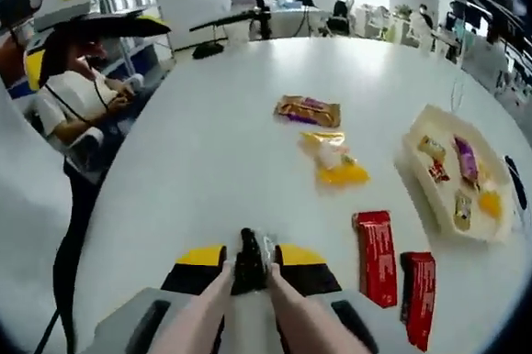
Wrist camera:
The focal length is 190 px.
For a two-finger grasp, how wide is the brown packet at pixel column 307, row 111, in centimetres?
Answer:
3.0 centimeters
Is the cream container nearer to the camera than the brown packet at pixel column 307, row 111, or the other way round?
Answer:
the cream container
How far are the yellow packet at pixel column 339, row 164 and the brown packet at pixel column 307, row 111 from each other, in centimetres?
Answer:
9.0 centimeters
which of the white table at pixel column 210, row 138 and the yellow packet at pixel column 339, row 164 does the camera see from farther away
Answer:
the white table
